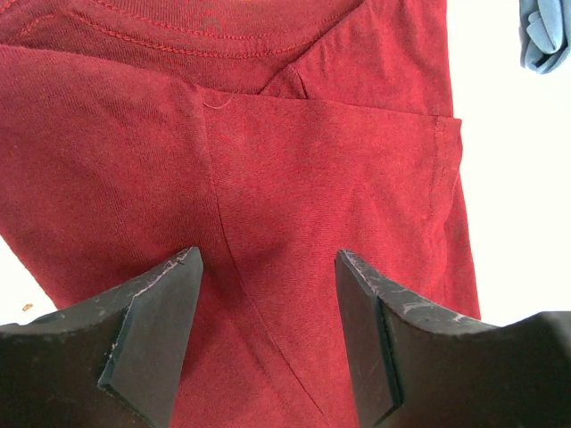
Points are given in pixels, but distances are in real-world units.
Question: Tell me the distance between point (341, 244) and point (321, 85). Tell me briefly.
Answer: Looks like 8.4 centimetres.

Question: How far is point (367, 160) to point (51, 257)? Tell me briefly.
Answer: Close to 15.5 centimetres.

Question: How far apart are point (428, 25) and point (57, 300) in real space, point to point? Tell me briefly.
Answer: ~23.5 centimetres

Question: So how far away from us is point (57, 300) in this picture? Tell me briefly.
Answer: The depth is 12.5 centimetres.

